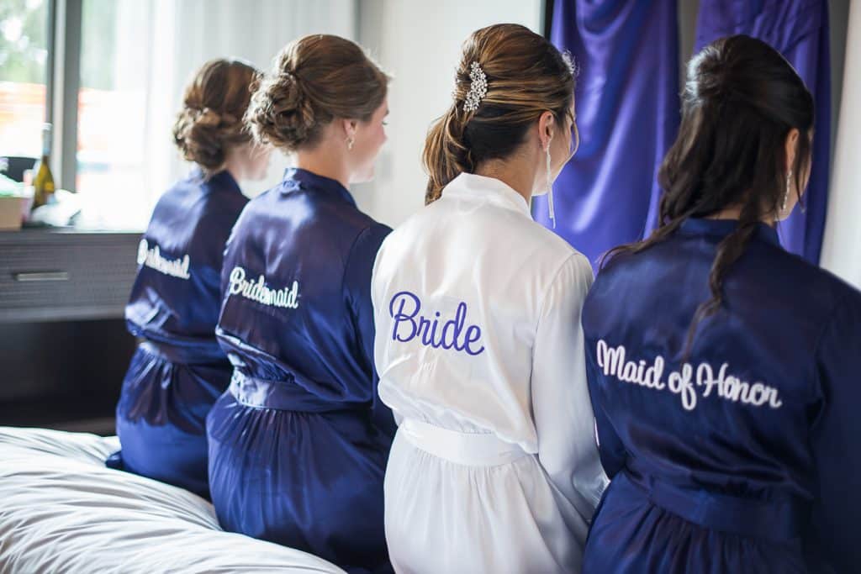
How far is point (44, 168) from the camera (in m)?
3.086
